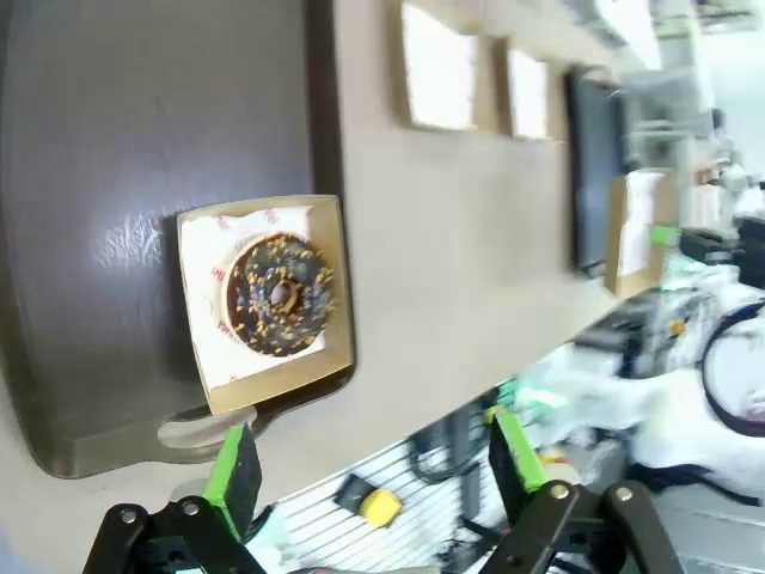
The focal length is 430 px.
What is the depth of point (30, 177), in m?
0.213
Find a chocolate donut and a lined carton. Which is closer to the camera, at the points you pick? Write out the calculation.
Chocolate donut: at (280, 295), depth ≈ 31.3 cm
Lined carton: at (332, 353), depth ≈ 36.4 cm
Compare the depths: 31.3 < 36.4
Closer to the camera: chocolate donut
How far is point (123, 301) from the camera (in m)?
0.270
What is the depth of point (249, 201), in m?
0.298
